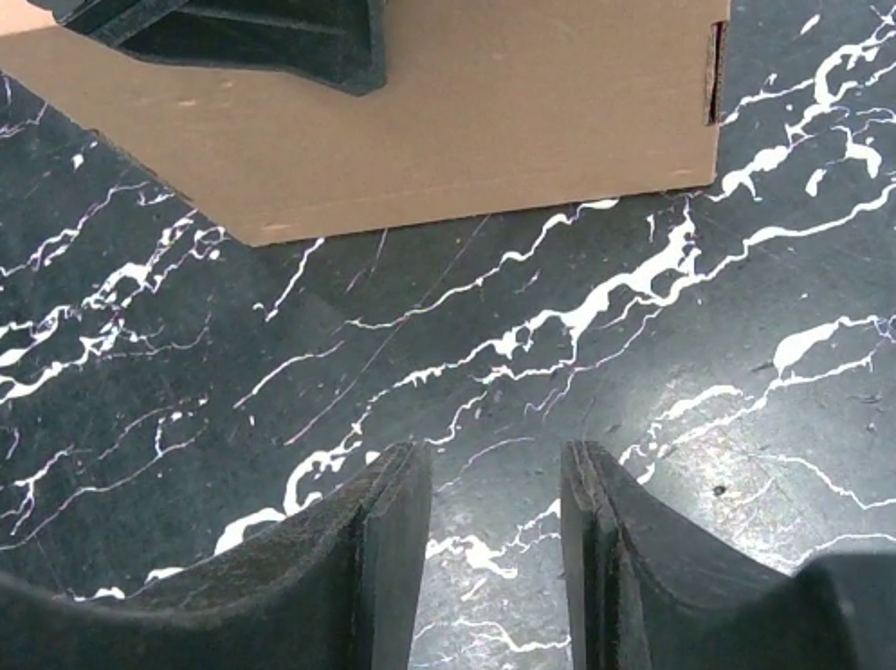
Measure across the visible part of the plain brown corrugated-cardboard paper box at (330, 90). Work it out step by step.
Physical span ≈ 20.2 cm
Edge pixels: (52, 102), (720, 74)
Apparent span = √((720 − 52)² + (102 − 74)²) = 669 px
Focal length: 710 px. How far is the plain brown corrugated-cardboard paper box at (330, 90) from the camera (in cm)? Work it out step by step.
Distance = focal length × physical span / apparent span = 710 × 20.2 / 669 = 21.4 cm
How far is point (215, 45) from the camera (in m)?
0.167
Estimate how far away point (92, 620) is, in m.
0.041
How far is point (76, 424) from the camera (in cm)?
31.0
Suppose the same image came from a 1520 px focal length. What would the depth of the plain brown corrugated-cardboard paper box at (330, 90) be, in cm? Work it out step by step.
Distance = focal length × physical span / apparent span = 1520 × 20.2 / 669 = 45.9 cm
